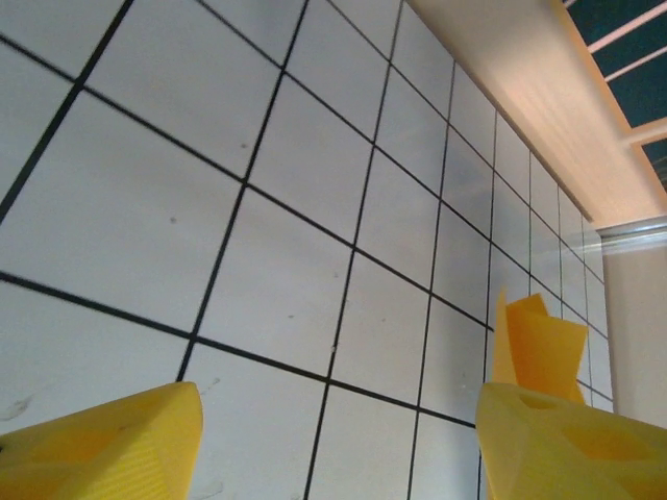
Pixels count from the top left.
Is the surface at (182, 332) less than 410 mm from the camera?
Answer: yes
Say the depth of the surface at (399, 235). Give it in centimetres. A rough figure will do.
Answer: I'd say 36 cm.
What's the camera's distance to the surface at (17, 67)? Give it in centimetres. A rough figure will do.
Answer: Its depth is about 19 cm.
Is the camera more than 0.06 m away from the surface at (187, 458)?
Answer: yes
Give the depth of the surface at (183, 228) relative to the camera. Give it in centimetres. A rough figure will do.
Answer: I'd estimate 23 cm.
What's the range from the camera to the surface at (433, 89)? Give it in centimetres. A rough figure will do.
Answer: Somewhere near 44 cm.
